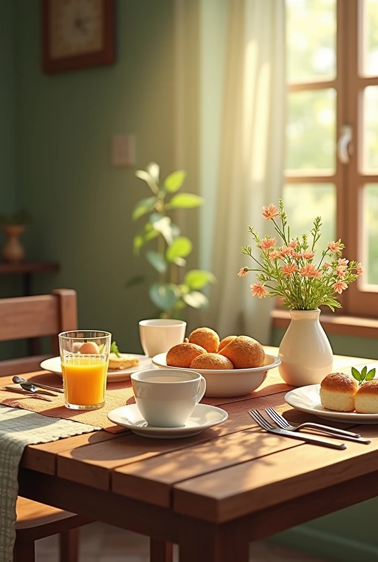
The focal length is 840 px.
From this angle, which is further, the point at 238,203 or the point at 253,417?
the point at 238,203

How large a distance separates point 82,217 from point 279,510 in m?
2.34

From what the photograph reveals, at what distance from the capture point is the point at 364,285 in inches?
110

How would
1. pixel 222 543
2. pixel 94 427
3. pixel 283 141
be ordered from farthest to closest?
pixel 283 141 → pixel 94 427 → pixel 222 543

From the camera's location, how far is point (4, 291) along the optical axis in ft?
11.4

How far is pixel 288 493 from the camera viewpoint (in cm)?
108

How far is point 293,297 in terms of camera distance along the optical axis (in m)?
1.65

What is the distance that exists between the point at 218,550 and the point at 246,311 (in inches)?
72.0

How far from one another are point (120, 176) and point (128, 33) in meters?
0.53

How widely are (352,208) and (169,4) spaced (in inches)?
38.9

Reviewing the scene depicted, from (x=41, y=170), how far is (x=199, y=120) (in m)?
0.86

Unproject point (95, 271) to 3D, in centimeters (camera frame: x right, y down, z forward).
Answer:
(-37, -4, 329)

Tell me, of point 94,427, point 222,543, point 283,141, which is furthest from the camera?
point 283,141

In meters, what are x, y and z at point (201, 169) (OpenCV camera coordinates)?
(0.05, -0.39, 2.95)

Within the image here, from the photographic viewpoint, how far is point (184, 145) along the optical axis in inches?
117

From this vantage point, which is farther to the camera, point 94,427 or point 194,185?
point 194,185

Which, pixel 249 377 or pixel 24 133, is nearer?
pixel 249 377

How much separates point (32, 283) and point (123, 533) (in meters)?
1.13

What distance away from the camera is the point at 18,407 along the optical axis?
149 cm

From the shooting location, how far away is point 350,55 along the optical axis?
2766 millimetres

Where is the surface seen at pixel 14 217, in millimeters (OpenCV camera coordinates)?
(-702, -255, 3383)

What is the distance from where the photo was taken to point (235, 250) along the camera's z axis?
2.84 meters

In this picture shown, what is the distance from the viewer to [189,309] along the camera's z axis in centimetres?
298
